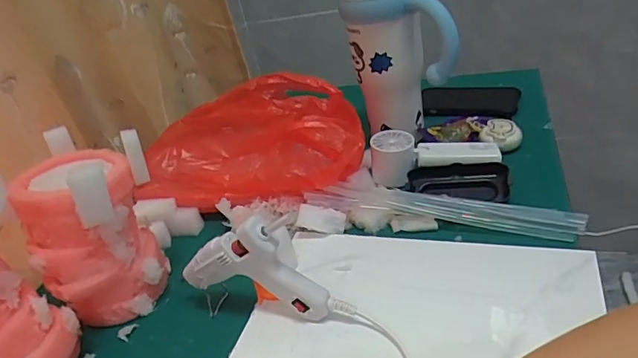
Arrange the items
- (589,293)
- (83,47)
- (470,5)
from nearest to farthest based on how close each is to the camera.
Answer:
(589,293) → (83,47) → (470,5)

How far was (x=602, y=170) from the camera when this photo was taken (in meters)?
1.358

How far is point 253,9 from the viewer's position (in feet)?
4.314

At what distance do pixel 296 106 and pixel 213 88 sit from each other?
0.462 m

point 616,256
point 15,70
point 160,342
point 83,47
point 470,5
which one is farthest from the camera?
point 616,256

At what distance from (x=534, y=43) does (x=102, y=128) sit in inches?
37.99

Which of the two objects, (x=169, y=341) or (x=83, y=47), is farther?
(x=83, y=47)

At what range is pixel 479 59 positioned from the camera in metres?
1.115

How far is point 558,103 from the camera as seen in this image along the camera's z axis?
1.153 meters

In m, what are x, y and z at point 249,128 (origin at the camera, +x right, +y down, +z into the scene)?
(-0.091, -0.065, 0.610)

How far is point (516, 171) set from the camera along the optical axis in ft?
1.920

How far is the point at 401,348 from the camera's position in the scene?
0.381 meters

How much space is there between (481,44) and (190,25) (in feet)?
2.133

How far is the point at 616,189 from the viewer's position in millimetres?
1424

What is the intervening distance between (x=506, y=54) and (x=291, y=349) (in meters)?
0.957

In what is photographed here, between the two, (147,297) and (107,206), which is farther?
(147,297)

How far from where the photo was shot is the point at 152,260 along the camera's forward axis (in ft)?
1.597

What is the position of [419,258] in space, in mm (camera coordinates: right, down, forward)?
(98, 78, 459)

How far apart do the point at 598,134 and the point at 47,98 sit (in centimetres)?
123.6

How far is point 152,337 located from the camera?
18.06 inches

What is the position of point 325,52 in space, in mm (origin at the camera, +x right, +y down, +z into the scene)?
(17, -336, 1241)

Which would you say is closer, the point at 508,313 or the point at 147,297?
the point at 508,313

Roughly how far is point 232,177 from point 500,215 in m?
0.314
